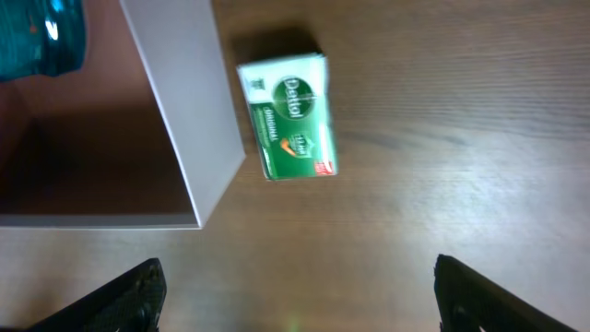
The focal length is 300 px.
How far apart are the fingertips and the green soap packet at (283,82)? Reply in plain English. About 12.9 cm straight-line.
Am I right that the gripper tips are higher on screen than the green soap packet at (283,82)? No.
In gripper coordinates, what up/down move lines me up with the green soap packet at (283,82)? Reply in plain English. The gripper should go 4.0 cm up.
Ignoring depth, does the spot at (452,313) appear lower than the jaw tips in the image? Yes.
